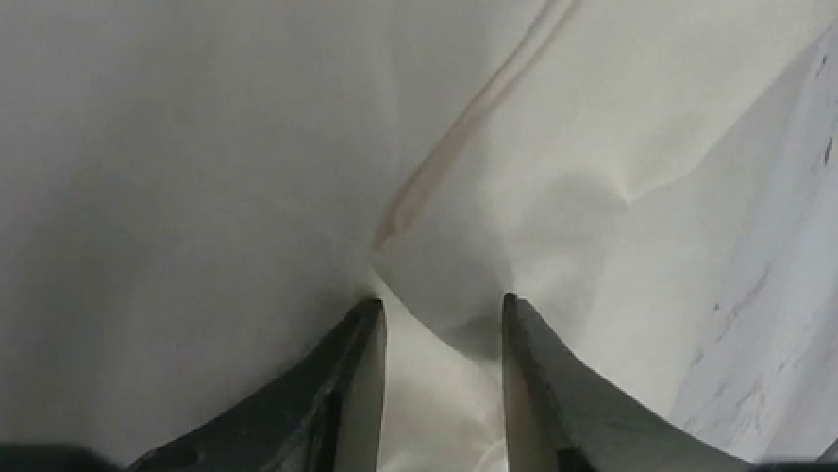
(1) Quick one: depth of the white cloth @ (216, 55) (cm)? A rough figure will do.
Solution: 11
(2) Is the white cloth @ (216, 55) left or right of the gripper, and by how much (cm)? A rough figure will do. Use signs: + is left.
Solution: 3
